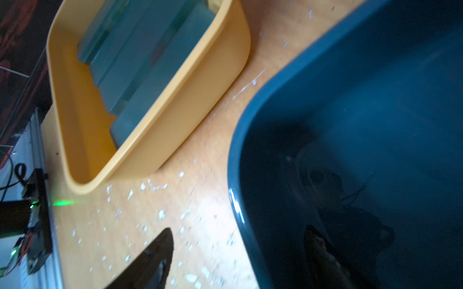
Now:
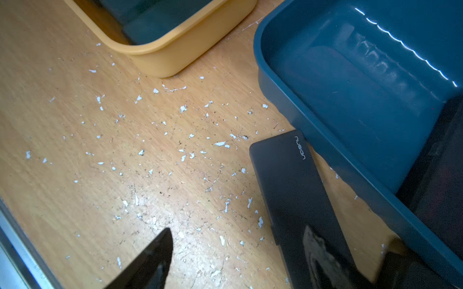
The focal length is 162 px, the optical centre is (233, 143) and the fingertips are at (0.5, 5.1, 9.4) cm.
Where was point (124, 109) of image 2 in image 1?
[120, 204]
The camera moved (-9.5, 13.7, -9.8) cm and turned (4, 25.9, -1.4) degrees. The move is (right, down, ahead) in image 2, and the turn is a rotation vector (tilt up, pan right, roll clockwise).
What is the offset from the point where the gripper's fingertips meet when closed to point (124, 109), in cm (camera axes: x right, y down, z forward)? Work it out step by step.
Match in image 1: (120, 204)
Lens distortion: small
With the camera's turn undone = (120, 204) rotated by (-4, -25.9, 1.4) degrees = (-73, 260)
Disparity in x = -73 − 124 = -197 px
Pixels from centre = -73 − 233 = -306 px
Depth = (focal length × move right − pixels from centre × move ahead) / disparity = (162 × (-9.5) − (-306) × (-9.8)) / (-197) = (-1539 − 2998.8) / (-197) = -4537.8 / (-197) = 23.0 cm
Right of the camera ≈ -15.5 cm
Down from the camera ≈ -4.5 cm
From the fingertips = (right, down, depth) − fingertips = (-15.5, -4.5, 23.0) − (0.5, 5.1, 9.4) = (-16.0, -9.6, 13.6) cm
Between the fingers? no
